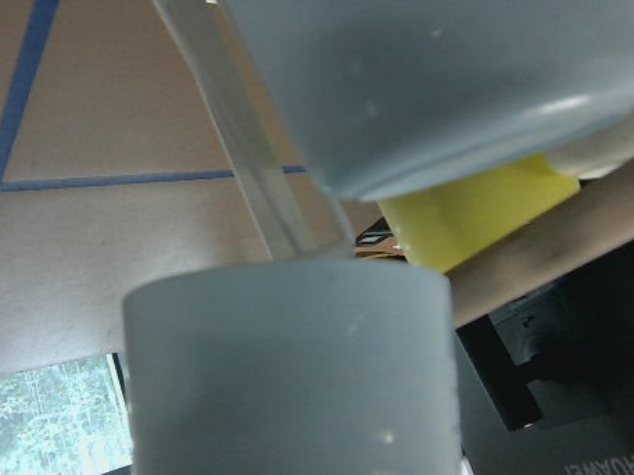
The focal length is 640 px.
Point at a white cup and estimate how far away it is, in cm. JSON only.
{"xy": [290, 386], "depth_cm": 9.0}
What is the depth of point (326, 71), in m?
0.093
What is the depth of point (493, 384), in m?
0.652
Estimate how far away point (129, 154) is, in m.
0.380
